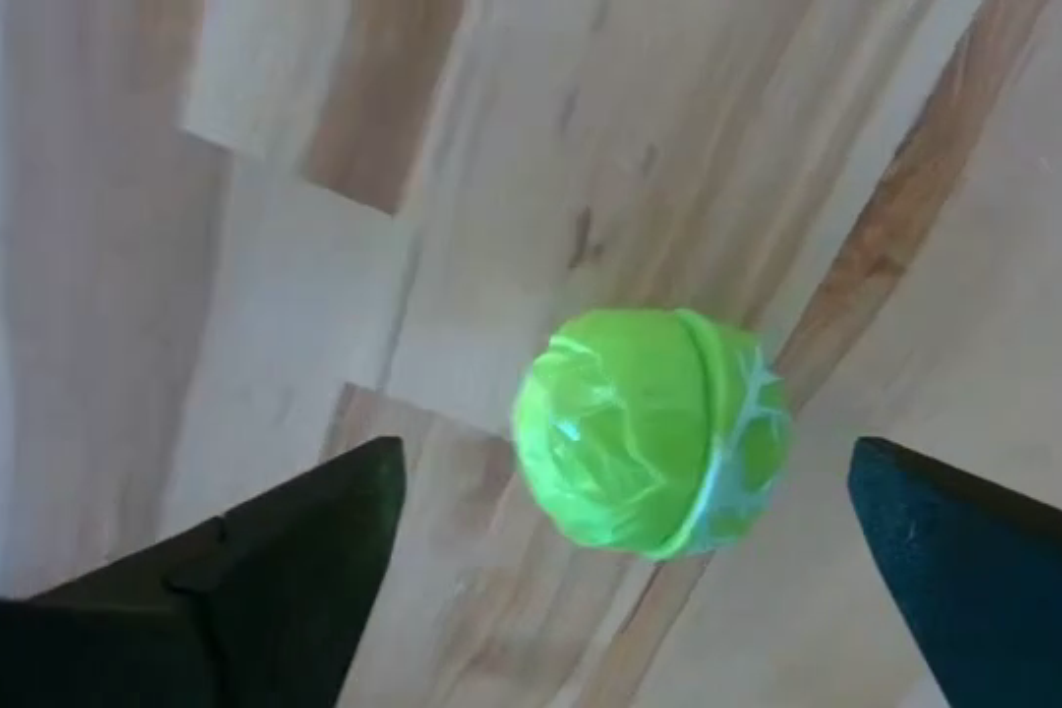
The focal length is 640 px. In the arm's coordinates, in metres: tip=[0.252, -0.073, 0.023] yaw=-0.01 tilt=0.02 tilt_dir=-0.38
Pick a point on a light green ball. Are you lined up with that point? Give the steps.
Light green ball: pixel (651, 419)
Where the gripper would land: (644, 471)
Gap right in the image ≈ 0.001 m
Gap up in the image ≈ 0.011 m
Image right, in the arm's axes = (cos(yaw), sin(yaw)) = (cos(-0.01), sin(-0.01)) = (1.000, -0.010)
Image up, in the arm's axes = (-sin(yaw), cos(yaw)) = (0.010, 1.000)
Move = gap right * image right + gap up * image up = 0.001 * (1.000, -0.010) + 0.011 * (0.010, 1.000) = (0.001, 0.011) m
Goal = tip + move = (0.252, -0.073) + (0.001, 0.011) = (0.253, -0.062) m
Length of the move = sqrt(0.001^2 + 0.011^2) = 0.011 m
Lined up (within 0.02 m)? 0.011 < 0.02, so yes
